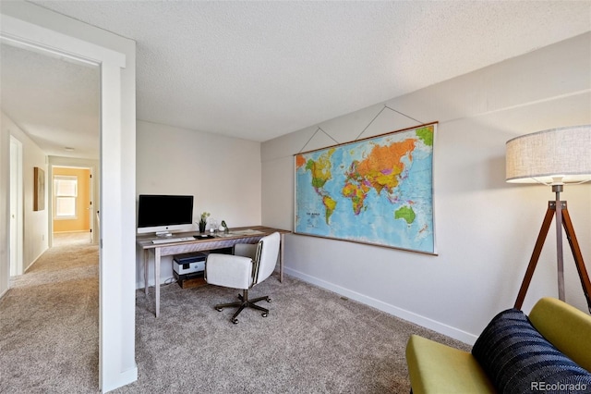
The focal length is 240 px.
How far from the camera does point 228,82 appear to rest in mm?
2203

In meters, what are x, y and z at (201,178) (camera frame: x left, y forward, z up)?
(1.46, 3.68, 0.30)

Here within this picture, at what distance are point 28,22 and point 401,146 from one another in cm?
283

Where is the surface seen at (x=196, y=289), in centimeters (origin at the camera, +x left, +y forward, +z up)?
(131, 312, -123)

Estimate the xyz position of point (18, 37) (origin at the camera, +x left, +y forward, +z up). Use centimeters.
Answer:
(149, 127, 86)

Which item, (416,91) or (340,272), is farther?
(340,272)

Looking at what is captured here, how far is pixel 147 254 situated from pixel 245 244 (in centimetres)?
120

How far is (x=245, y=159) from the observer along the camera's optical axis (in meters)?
4.18

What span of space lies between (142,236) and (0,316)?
1.37 m

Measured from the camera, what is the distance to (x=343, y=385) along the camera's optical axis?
155 cm

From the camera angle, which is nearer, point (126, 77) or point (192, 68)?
point (126, 77)

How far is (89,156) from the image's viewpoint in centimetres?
546

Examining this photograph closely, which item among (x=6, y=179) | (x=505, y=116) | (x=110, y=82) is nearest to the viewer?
(x=110, y=82)

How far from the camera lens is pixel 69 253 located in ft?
16.0

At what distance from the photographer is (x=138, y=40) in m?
1.62

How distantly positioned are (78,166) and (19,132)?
252 centimetres

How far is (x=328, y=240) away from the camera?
3.22 meters

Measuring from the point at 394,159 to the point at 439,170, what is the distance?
438mm

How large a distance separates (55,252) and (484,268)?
7.38m

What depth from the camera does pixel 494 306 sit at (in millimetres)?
1896

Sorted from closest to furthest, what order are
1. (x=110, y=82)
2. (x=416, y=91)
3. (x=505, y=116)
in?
(x=110, y=82) → (x=505, y=116) → (x=416, y=91)

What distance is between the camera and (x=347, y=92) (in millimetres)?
2391

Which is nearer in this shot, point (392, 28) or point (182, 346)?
point (392, 28)
